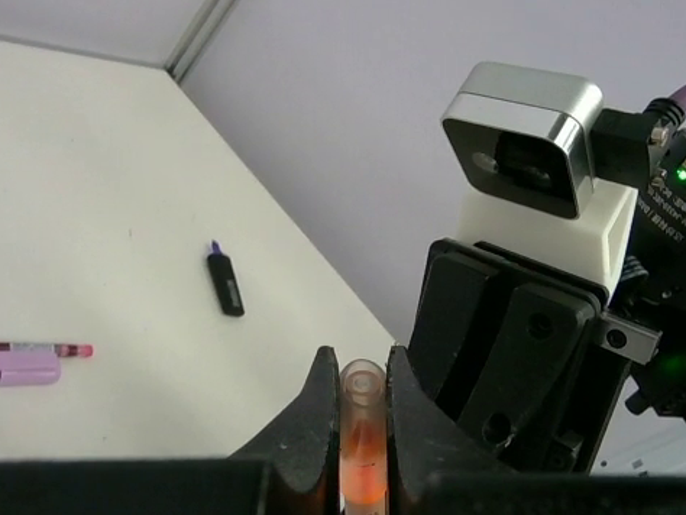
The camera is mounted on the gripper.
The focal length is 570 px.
- Could you estimate how far the spot at pixel (595, 219) is from the camera?
A: 17.3 cm
B: 4.5 cm
C: 33.9 cm
D: 8.9 cm
- A
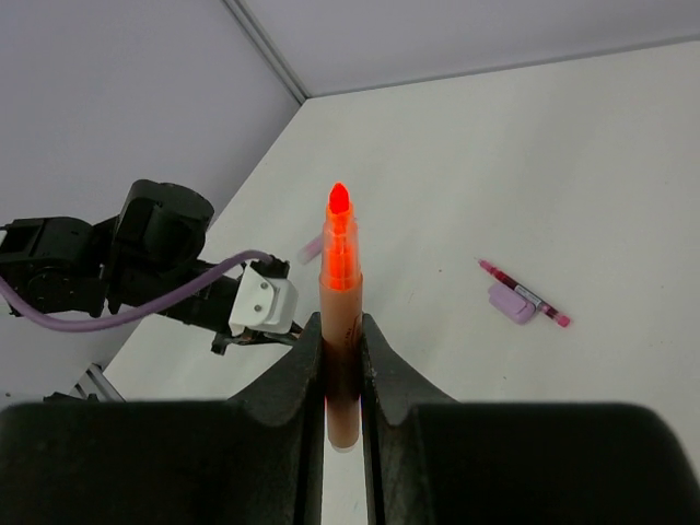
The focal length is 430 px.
- Could you estimate how far the spot at pixel (429, 135) is from the camera?
A: 15.4 cm
B: 31.6 cm
C: 64.8 cm
- C
